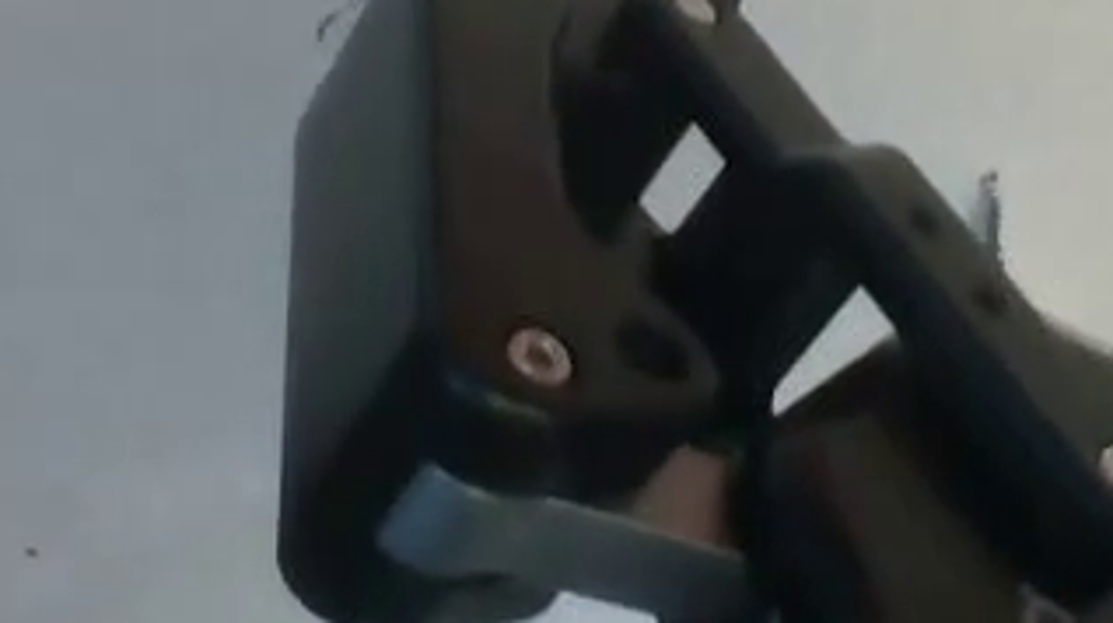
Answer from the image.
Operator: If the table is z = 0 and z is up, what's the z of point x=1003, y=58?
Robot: ~0.0 cm.
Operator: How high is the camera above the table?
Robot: ~36.8 cm.
